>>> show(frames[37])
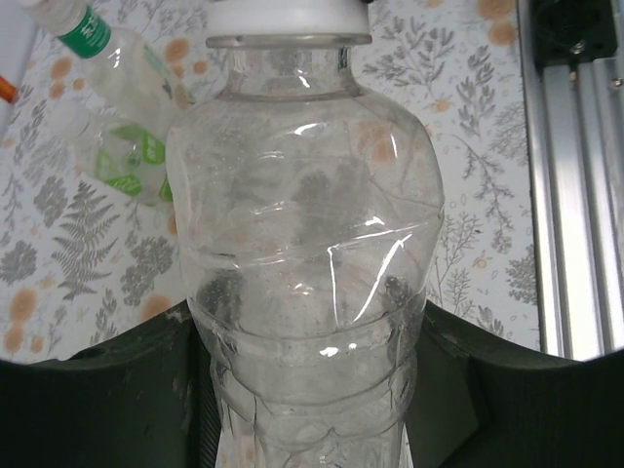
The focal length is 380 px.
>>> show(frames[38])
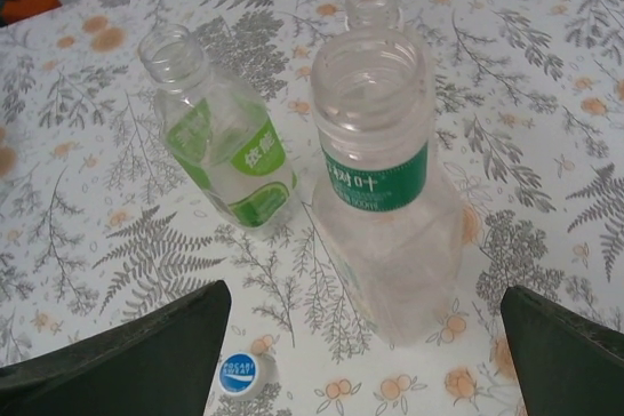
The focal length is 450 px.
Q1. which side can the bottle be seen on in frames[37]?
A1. left

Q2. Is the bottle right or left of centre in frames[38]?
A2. left

